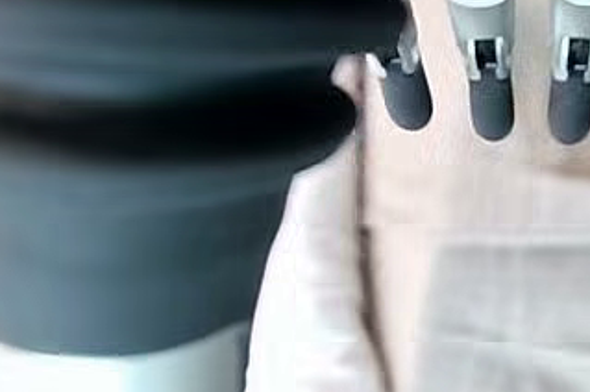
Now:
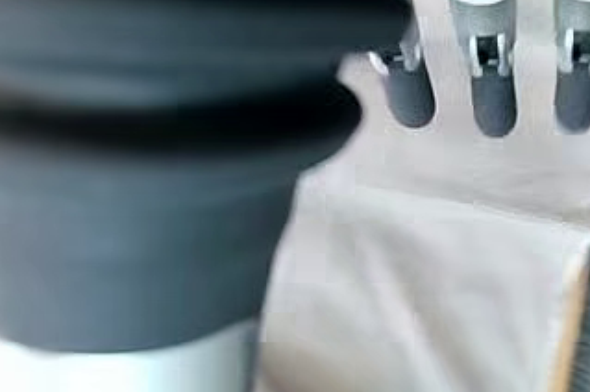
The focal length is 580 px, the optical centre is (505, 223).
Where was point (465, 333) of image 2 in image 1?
out of view
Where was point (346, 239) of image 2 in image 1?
[510, 384]
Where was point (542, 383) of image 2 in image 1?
out of view
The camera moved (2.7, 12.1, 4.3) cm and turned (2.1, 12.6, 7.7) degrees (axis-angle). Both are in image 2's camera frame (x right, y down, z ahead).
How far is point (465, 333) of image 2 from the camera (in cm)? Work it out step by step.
In image 1: out of view, so can't triangulate
Depth ~ 41.4 cm
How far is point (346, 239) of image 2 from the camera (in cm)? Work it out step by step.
In image 1: (510, 384)
Lens distortion: small
Corrected for the turn = (510, 384) rotated by (-2.1, -12.6, -7.7) degrees = (404, 417)
Disparity in y = 417 - 239 = 178 px
Pixels from centre = 417 - 223 = 194 px
Depth = (focal length * move down - pixels from centre * move ahead) / disparity = (580 * 12.1 - 194 * 4.3) / 178 = (7018 - 834.2) / 178 = 6183.8 / 178 = 34.7 cm
